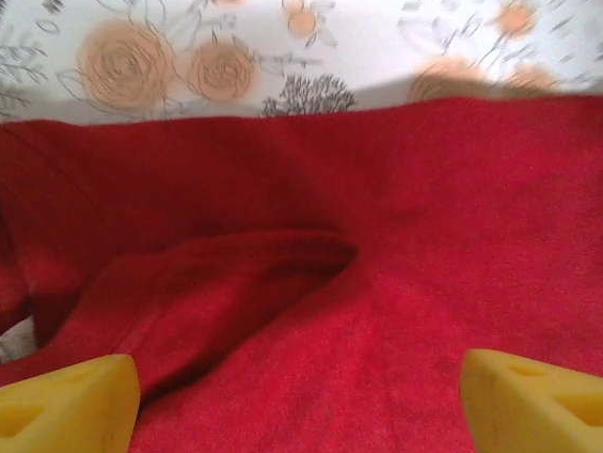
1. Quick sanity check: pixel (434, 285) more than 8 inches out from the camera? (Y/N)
N
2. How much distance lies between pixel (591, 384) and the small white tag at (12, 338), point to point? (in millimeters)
179 millimeters
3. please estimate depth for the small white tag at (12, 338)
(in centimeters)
Roughly 15.3 centimeters.
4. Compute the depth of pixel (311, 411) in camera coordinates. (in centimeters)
I'd say 15.4 centimeters.
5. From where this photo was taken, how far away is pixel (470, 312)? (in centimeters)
17.1 centimeters from the camera.
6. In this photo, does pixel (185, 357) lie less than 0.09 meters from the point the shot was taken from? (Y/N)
N
